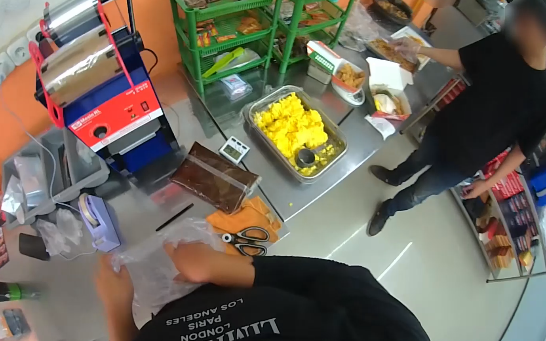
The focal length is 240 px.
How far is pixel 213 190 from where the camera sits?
65.1 centimetres

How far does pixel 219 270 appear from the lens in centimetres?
40.6

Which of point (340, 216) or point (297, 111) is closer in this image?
point (297, 111)

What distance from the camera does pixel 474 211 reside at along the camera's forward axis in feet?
5.019

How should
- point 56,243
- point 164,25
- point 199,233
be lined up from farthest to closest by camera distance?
point 164,25
point 56,243
point 199,233

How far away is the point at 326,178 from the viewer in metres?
0.747

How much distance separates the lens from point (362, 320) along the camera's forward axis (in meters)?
0.229

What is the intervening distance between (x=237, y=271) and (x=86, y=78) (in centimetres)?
41.3

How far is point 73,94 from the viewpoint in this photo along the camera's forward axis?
27.9 centimetres

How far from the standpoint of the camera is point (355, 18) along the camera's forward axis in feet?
3.237

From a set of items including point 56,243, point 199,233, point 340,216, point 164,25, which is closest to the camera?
point 199,233

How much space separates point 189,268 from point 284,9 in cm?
81.9

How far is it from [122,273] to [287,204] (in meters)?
0.476

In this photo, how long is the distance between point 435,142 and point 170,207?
1.589 meters

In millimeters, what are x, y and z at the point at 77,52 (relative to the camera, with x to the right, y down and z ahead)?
(-290, -171, 241)

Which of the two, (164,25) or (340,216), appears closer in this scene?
(164,25)

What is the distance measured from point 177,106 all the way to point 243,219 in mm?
600

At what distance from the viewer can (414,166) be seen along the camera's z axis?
1.426 metres

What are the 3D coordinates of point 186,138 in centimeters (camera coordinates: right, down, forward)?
(-38.6, -13.8, 102.6)

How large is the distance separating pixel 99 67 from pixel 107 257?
400 mm

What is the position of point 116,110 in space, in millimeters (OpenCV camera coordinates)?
(-318, -119, 409)

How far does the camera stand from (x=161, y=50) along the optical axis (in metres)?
0.740

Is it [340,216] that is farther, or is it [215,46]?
[340,216]
